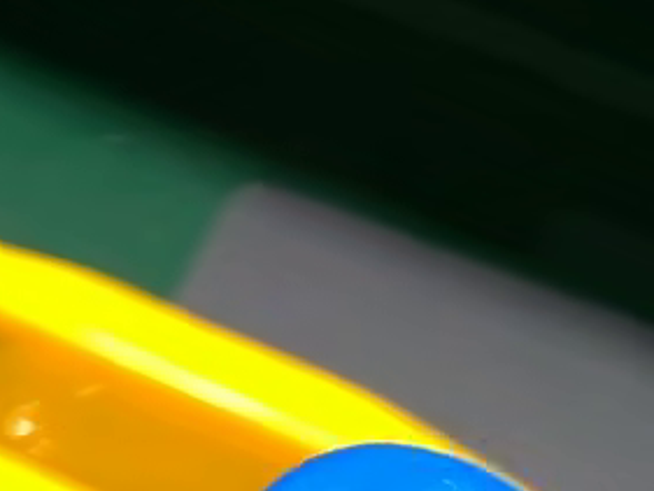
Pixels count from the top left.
the spot at pixel (173, 138) depth value - 29.9 cm
nearer to lens (the spot at pixel (559, 392) / the spot at pixel (564, 61)) - the spot at pixel (559, 392)
distance camera to the spot at pixel (5, 217) - 25.8 cm
the spot at pixel (10, 122) vs the spot at pixel (494, 436) nearer - the spot at pixel (494, 436)
lens-to-spot at pixel (557, 75) distance - 37.0 cm
